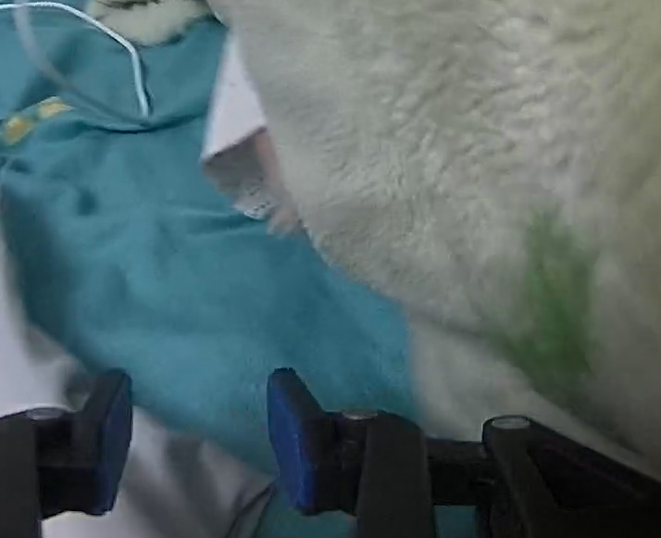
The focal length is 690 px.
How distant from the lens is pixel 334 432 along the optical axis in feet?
0.339

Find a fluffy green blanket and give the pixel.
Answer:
(603, 18)

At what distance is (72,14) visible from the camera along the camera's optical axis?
1.402ft

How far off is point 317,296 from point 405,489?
0.169 m

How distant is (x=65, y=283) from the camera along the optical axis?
0.853 ft

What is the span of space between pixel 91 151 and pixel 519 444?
0.287 metres

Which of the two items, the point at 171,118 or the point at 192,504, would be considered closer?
the point at 192,504

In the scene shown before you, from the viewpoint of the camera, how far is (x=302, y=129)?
0.406 ft

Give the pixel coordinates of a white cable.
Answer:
(56, 18)

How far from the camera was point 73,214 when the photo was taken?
0.289 m

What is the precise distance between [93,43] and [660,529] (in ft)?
1.370

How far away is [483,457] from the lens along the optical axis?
0.304ft

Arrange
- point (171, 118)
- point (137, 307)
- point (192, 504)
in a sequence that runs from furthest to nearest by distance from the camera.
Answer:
point (171, 118), point (137, 307), point (192, 504)

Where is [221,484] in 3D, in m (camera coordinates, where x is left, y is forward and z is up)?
(0.028, 0.182, -0.060)

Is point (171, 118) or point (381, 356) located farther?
point (171, 118)

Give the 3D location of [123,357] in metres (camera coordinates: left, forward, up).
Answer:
(0.071, 0.232, -0.032)

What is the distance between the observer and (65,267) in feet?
0.876

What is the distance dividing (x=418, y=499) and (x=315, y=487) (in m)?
0.025

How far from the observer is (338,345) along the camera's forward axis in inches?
9.09
